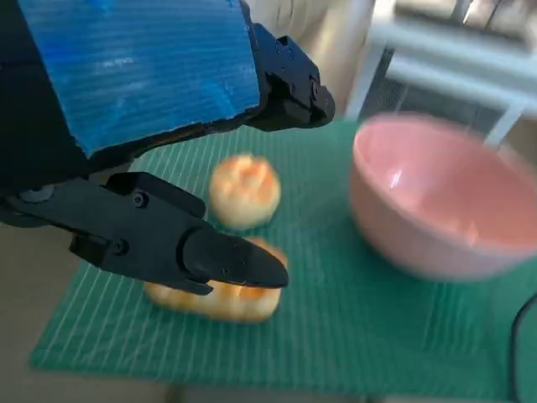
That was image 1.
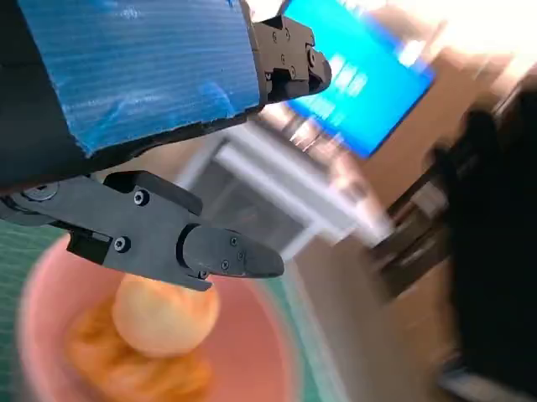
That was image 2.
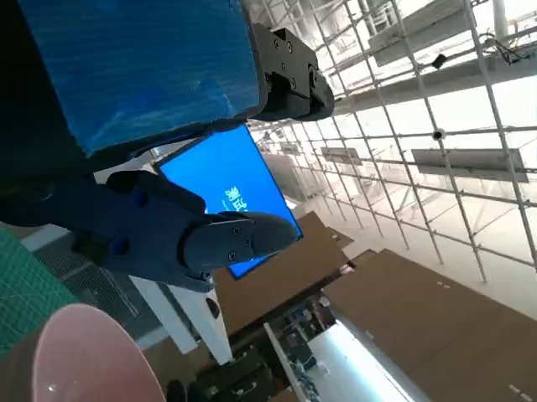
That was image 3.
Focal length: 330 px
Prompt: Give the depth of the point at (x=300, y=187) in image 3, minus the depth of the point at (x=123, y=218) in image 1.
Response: 5615 mm

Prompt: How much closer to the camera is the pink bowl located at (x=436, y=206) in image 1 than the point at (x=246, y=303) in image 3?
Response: 3134 mm

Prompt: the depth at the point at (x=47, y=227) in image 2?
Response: approximately 324 mm

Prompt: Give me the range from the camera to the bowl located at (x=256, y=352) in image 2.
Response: approximately 300 mm

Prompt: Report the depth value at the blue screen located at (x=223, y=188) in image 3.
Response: approximately 1242 mm

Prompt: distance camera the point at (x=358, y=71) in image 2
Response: approximately 1103 mm

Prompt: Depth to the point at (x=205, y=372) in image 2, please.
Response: approximately 271 mm

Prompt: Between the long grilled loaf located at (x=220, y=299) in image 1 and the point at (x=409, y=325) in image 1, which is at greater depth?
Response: the point at (x=409, y=325) in image 1

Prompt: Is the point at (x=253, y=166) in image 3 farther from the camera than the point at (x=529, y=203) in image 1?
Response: yes

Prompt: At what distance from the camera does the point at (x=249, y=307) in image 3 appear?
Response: approximately 3515 mm

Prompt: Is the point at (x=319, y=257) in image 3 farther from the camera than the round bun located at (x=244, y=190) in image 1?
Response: yes

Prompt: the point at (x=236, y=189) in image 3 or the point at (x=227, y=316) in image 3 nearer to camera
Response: the point at (x=236, y=189) in image 3

